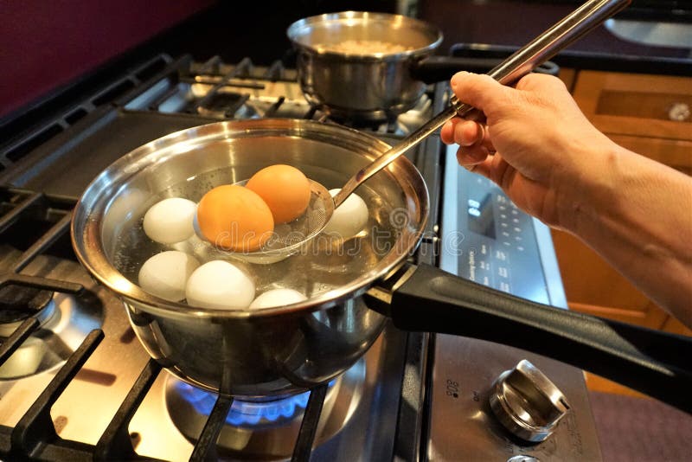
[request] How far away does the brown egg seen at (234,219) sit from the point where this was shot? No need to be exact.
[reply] 0.44 m
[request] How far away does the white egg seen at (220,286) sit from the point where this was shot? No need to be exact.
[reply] 0.41 m
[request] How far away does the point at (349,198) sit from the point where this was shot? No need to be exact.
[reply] 0.49 m
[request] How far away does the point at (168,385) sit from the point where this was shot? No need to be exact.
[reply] 0.44 m
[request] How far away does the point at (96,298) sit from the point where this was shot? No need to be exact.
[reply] 0.51 m
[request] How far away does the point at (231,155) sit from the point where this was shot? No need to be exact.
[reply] 0.52 m
